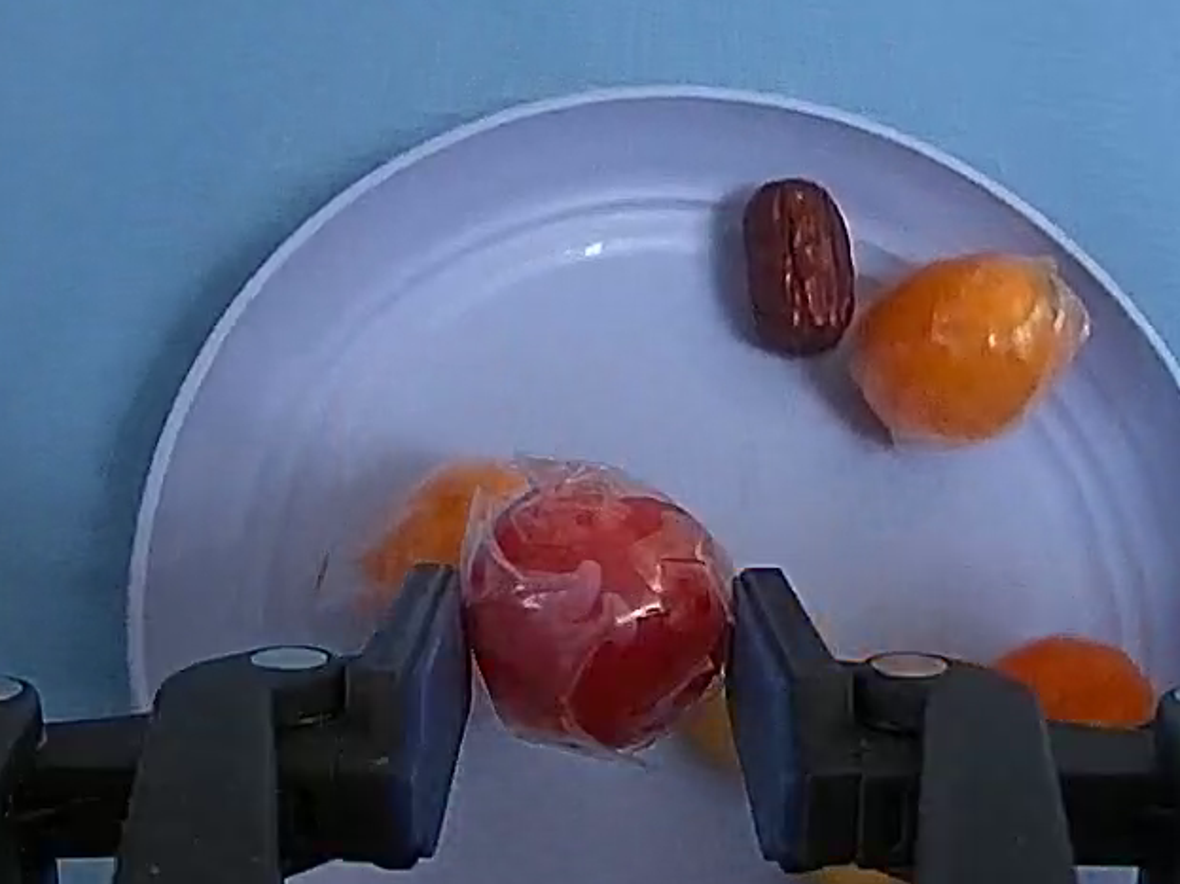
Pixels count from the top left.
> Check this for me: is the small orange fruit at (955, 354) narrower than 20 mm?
No.
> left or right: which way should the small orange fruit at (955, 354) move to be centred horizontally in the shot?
Left.
